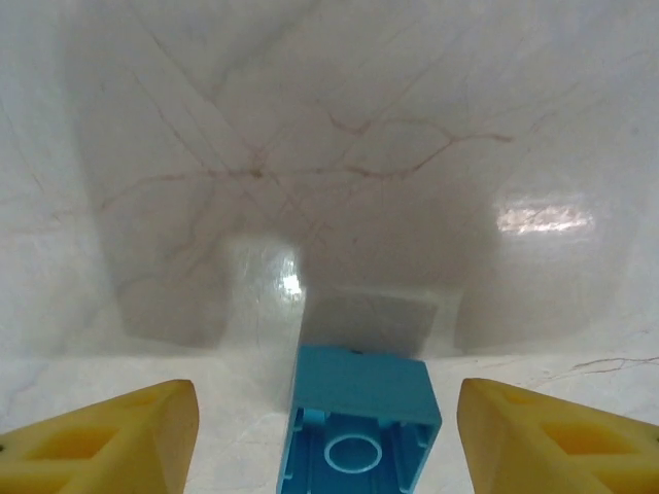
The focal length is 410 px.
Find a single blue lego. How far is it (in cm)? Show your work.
Location: (361, 422)
Edge pixels: (291, 418), (436, 438)
Apparent size = sqrt((436 - 291)^2 + (438 - 418)^2) = 146 px
Actual size ≈ 3.1 cm
Distance from the camera = focal length * actual size / apparent size = 410 * 3.1 / 146 = 8.7 cm
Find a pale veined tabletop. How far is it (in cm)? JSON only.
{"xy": [309, 154], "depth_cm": 8.2}
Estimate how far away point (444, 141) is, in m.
0.081
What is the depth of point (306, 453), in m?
0.094
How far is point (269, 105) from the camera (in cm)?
7.8
